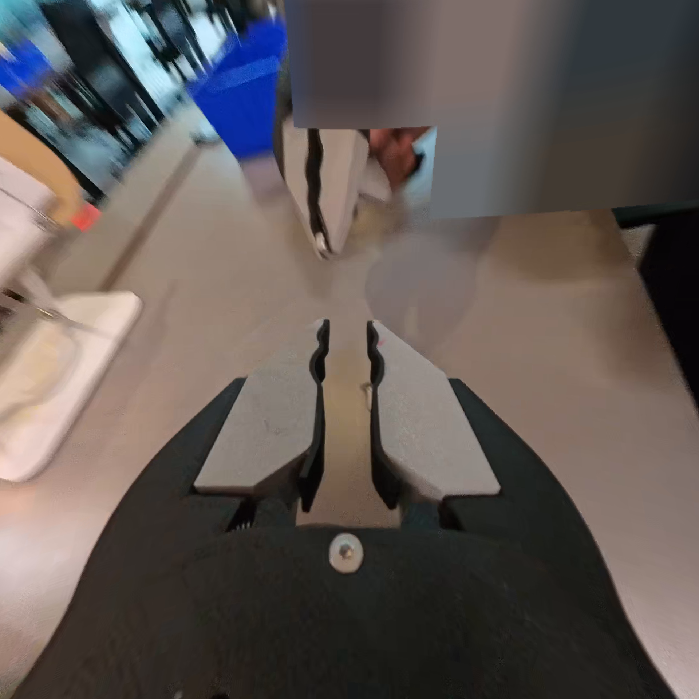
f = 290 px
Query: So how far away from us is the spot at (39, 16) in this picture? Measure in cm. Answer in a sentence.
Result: Relative to the camera, the spot at (39, 16) sits at a depth of 364.7 cm.
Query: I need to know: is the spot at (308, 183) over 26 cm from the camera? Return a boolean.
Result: false
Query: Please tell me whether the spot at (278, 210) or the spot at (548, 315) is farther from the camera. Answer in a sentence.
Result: In this photo, of the spot at (278, 210) and the spot at (548, 315), the more distant one is the spot at (278, 210).
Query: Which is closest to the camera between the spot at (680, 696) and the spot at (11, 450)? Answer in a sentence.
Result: Weighing the spot at (680, 696) against the spot at (11, 450) for camera distance, the nearer is the spot at (680, 696).
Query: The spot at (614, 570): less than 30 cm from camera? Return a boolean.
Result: true
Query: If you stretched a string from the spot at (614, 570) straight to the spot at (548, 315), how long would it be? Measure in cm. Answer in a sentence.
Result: The real-world distance between the spot at (614, 570) and the spot at (548, 315) is approximately 15.9 cm.
